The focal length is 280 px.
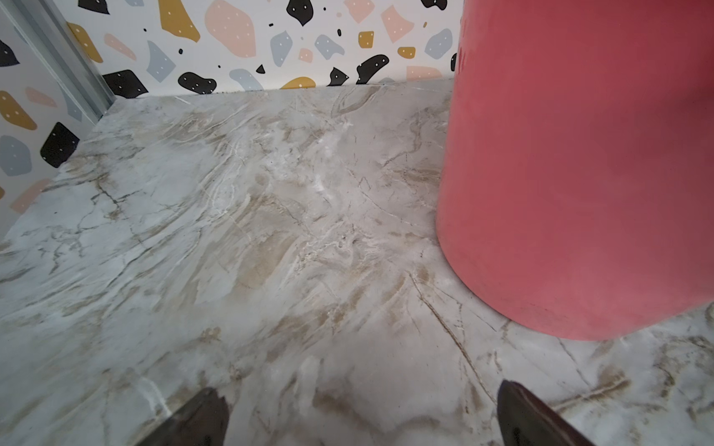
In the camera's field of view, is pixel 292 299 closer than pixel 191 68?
Yes

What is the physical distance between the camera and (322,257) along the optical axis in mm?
219

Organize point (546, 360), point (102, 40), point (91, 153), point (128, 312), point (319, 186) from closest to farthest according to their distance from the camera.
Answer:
point (546, 360), point (128, 312), point (319, 186), point (91, 153), point (102, 40)

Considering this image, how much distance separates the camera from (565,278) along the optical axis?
0.446 feet

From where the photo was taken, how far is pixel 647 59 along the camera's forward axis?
0.07 metres

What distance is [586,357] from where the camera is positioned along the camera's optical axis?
0.17 m

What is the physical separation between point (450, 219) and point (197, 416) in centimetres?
16.4

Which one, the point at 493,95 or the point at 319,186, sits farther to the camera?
the point at 319,186

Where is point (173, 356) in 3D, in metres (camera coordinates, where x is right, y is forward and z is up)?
(-0.115, 0.174, -0.079)

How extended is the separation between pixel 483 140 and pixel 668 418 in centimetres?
17.7

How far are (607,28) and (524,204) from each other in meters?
0.07

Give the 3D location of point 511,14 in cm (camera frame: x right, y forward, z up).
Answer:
(5.2, 9.7, 6.5)

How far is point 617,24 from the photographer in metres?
0.07

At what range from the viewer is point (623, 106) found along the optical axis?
0.08 m

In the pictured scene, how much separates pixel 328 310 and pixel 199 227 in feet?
0.45

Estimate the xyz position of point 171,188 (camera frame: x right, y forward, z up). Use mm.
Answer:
(-178, 276, 30)

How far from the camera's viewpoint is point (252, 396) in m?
0.16

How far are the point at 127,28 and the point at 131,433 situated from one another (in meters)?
0.41

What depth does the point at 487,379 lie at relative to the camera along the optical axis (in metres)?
0.16

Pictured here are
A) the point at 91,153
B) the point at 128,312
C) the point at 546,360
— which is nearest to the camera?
the point at 546,360

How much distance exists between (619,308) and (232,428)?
21.2cm

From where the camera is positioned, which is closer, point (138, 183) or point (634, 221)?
point (634, 221)

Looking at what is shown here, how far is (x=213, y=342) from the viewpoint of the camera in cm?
17.9
